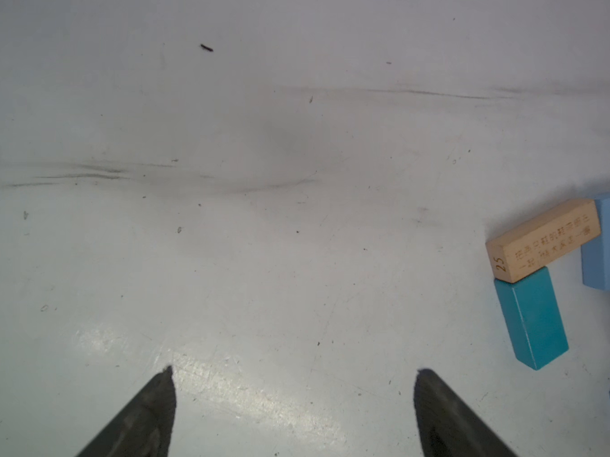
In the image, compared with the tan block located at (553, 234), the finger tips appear lower.
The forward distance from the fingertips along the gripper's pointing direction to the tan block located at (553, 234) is 10.4 centimetres.
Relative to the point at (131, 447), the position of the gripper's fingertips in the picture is higher.
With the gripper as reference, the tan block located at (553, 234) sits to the right.
